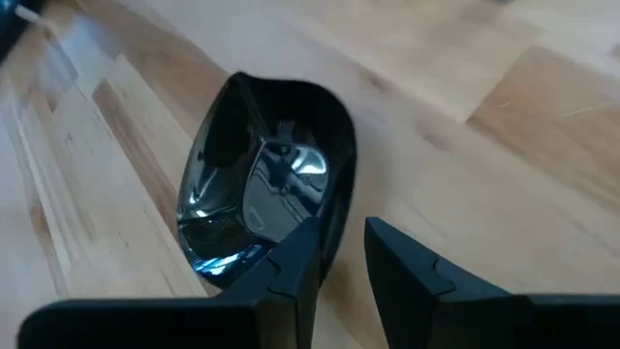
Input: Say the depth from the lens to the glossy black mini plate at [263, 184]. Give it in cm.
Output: about 13.9 centimetres
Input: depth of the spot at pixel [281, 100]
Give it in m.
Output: about 0.140 metres
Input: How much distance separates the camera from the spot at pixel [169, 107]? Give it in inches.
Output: about 8.2 inches
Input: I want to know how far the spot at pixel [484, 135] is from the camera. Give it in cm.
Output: about 11.6 centimetres
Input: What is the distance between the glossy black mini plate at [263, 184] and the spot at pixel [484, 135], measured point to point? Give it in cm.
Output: about 9.1 centimetres
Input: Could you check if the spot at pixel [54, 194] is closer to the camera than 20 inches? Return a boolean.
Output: true
